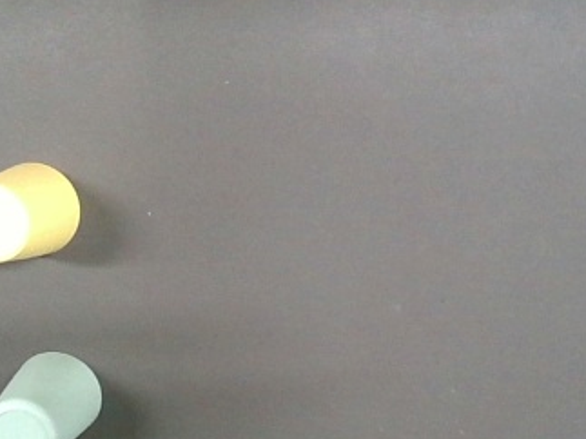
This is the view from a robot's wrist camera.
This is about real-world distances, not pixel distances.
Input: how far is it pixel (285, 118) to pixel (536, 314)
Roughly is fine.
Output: 26 cm
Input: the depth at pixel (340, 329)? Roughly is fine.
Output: 58 cm
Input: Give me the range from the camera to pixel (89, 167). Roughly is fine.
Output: 56 cm
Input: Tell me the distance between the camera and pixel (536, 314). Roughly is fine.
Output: 58 cm
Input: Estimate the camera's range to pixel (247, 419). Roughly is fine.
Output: 59 cm
